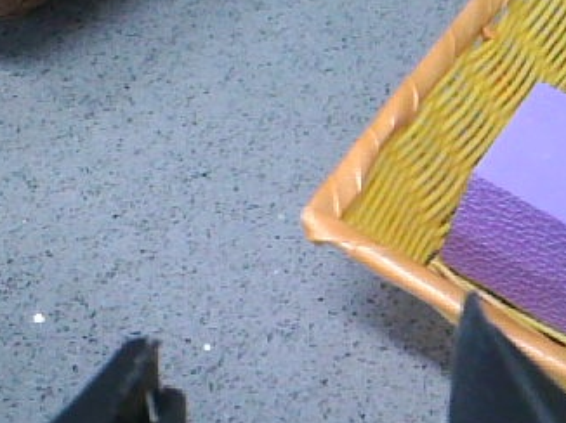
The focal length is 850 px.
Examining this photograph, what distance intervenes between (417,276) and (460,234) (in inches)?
2.07

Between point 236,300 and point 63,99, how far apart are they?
0.502 ft

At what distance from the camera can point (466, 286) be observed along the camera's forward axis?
35.1 cm

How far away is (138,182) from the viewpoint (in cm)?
40.9

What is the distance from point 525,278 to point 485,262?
16 millimetres

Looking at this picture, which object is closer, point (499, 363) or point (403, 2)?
point (499, 363)

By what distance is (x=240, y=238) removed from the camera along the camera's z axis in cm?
38.8

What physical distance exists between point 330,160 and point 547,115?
0.387ft

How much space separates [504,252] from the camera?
0.33m

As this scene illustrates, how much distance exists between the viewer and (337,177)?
31.6 centimetres

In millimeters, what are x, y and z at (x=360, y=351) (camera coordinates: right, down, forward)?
(32, 57, 354)

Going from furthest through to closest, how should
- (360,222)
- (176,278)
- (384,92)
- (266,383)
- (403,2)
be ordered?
(403,2)
(384,92)
(176,278)
(266,383)
(360,222)

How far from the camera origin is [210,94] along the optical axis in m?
0.44

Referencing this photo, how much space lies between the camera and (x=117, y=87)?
0.45 m

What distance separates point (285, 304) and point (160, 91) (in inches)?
5.65

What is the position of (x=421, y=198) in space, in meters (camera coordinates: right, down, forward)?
(0.057, -0.005, 0.350)

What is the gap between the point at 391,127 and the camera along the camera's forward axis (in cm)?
33.3

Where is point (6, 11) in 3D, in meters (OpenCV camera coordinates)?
(-0.149, -0.108, 0.458)

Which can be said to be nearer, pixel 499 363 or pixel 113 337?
pixel 499 363

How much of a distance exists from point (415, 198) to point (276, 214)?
74 mm

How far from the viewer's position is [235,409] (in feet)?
1.12

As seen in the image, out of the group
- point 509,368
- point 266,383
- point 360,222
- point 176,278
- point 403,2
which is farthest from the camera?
point 403,2

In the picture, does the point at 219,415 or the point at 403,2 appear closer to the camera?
the point at 219,415
